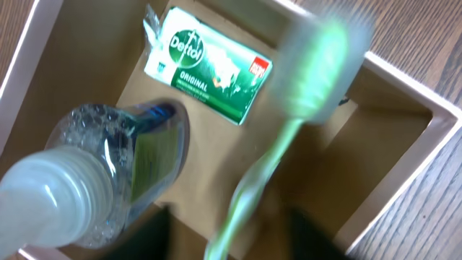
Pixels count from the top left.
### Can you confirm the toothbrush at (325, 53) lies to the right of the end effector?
yes

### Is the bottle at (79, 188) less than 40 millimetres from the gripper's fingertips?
no

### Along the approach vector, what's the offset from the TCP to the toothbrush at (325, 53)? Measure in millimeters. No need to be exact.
30 millimetres

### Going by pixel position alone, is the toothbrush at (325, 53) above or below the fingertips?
above

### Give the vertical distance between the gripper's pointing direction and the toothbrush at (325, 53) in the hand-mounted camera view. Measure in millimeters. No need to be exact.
59 millimetres up

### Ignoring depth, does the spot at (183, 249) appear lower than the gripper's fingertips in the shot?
yes

